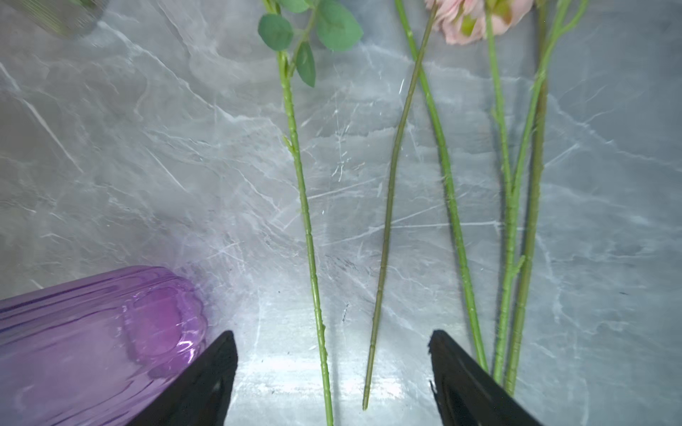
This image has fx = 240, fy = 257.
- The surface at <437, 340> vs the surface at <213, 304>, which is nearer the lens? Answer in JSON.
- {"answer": "surface at <437, 340>"}
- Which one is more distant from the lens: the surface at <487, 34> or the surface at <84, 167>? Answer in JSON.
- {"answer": "surface at <84, 167>"}
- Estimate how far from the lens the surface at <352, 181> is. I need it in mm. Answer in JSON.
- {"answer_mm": 198}
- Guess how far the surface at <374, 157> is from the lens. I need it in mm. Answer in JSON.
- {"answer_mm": 197}
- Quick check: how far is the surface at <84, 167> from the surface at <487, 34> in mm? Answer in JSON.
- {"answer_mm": 396}
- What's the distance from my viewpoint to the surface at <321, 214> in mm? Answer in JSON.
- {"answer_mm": 199}
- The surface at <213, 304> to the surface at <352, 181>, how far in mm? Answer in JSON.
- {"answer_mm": 155}
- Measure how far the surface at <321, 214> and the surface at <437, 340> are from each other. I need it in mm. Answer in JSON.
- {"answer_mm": 126}
